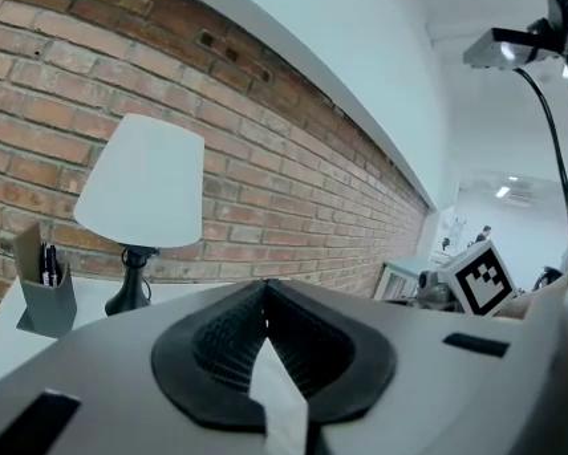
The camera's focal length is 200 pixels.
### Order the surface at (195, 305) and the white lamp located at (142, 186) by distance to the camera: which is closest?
The surface at (195, 305).

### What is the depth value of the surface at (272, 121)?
52.7 cm.

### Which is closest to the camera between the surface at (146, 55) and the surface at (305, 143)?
The surface at (146, 55).

